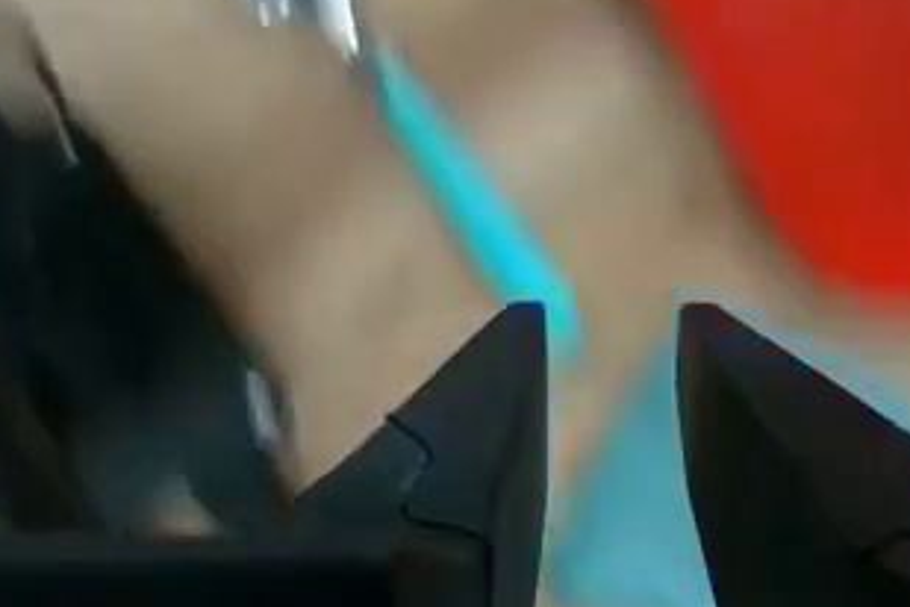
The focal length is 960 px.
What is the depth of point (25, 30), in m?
0.288
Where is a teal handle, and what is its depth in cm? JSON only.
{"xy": [513, 263], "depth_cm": 33.0}
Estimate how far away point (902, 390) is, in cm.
37.8
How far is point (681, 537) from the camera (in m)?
0.362
